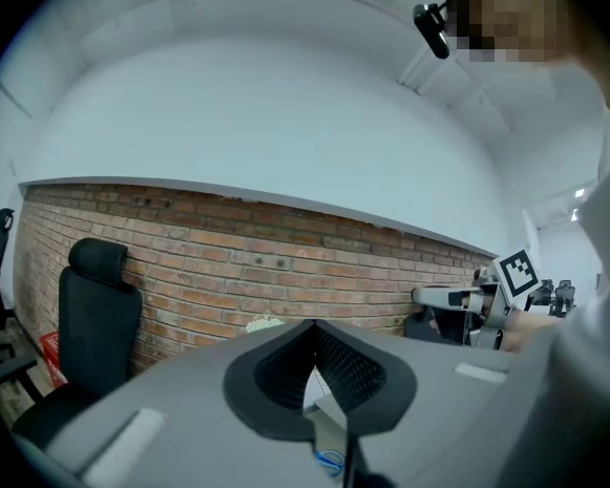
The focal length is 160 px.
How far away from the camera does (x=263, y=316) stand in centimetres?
58.1

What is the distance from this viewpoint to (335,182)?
56.4 centimetres

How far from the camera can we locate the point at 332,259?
667 mm

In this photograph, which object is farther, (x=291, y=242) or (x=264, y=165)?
(x=291, y=242)

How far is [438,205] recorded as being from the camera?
2.244ft

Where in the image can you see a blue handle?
[330, 463]

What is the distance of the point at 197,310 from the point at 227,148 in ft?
2.051

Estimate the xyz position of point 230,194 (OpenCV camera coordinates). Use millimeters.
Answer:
(-281, -184, 551)

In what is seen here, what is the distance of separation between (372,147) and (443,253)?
81.4 cm

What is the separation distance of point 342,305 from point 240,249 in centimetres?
48.4

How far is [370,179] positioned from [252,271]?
604 mm

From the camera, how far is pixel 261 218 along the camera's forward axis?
63.1cm

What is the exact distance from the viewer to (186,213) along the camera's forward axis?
1.882 feet

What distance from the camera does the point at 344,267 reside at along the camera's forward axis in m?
0.674

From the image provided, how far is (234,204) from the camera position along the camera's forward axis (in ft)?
2.026

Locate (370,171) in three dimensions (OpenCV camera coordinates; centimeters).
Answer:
(27.6, -31.1, 60.7)

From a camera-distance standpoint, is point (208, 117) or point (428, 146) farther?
point (428, 146)

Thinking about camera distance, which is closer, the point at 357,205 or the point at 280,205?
the point at 357,205
